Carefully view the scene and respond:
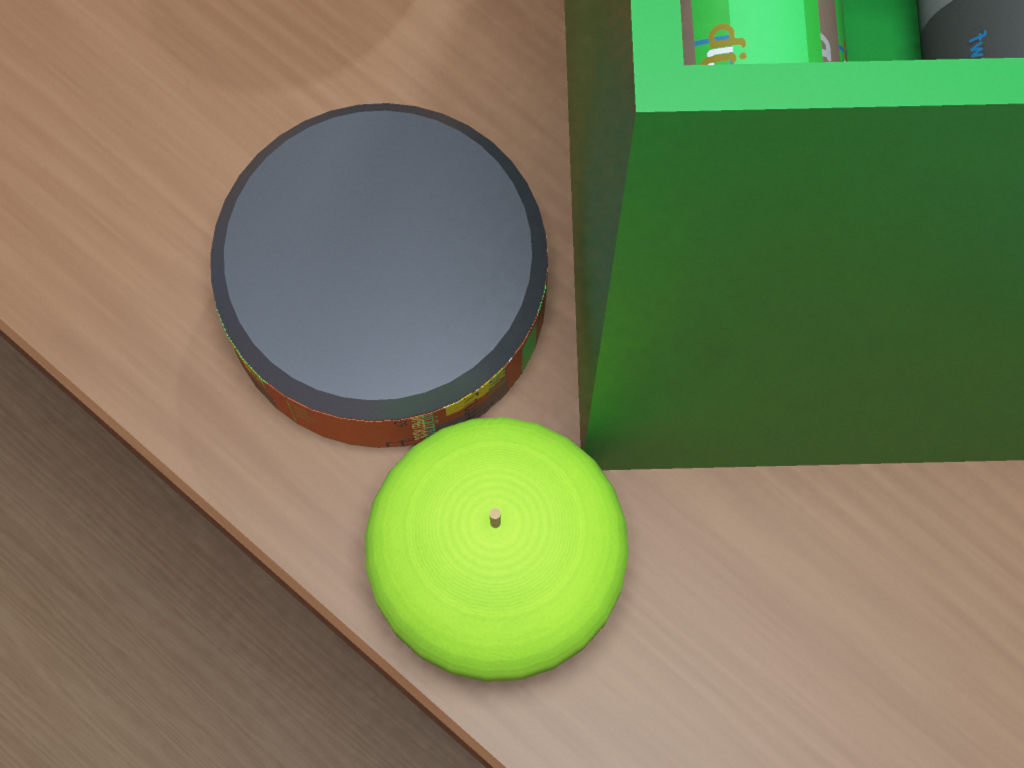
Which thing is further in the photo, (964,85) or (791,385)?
(791,385)

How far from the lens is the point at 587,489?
424 mm

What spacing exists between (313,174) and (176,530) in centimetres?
65.6

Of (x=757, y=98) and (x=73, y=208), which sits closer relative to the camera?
(x=757, y=98)

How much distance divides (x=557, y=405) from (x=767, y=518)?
0.06 meters

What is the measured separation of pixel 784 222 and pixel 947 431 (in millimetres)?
155

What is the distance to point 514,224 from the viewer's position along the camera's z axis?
458 millimetres

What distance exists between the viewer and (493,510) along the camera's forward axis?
40.3cm

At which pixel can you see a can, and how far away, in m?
[381,273], 0.455 m

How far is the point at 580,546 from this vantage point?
1.367 ft

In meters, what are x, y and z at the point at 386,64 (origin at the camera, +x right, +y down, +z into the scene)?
(-0.035, -0.089, 0.509)

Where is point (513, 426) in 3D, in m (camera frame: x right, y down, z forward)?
(0.000, 0.010, 0.431)

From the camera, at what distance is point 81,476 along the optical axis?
1095mm

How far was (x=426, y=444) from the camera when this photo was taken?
432mm

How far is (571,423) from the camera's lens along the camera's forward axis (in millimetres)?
480

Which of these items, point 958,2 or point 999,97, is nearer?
point 999,97

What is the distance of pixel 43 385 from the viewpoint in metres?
1.11

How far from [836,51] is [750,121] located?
7.58 inches
